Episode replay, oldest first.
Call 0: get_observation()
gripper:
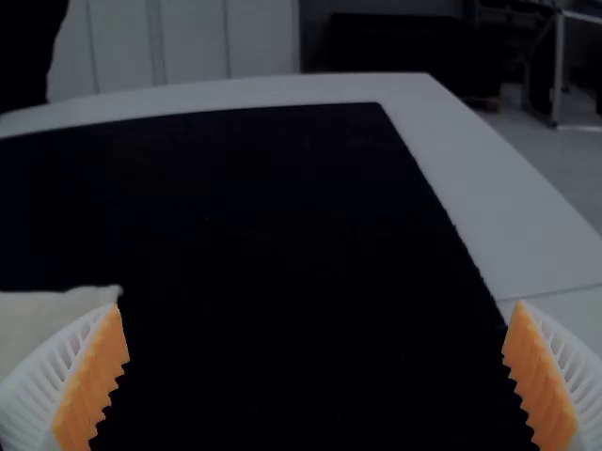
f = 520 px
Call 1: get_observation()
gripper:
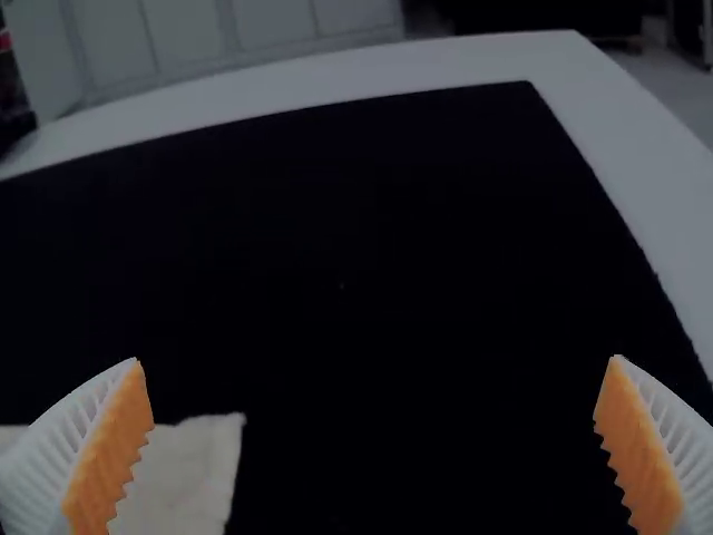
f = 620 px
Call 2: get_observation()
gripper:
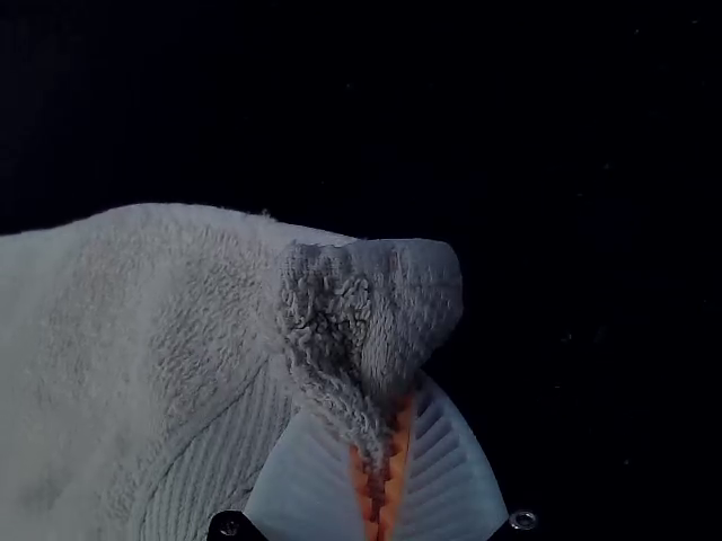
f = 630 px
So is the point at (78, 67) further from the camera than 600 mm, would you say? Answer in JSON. {"estimate": false}
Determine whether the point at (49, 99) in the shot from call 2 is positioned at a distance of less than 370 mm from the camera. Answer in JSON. {"estimate": true}
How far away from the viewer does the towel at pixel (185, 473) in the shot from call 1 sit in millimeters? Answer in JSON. {"estimate_mm": 357}
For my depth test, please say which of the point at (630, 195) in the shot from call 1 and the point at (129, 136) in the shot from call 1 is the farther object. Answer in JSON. {"estimate": "point at (129, 136) in the shot from call 1"}
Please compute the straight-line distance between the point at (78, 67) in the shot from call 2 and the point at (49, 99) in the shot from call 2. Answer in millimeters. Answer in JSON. {"estimate_mm": 26}
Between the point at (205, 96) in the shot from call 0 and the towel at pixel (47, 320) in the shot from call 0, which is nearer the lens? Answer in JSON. {"estimate": "towel at pixel (47, 320) in the shot from call 0"}
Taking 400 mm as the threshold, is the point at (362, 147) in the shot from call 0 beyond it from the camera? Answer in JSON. {"estimate": true}
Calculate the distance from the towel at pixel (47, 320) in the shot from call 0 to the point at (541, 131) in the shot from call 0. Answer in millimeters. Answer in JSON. {"estimate_mm": 3209}
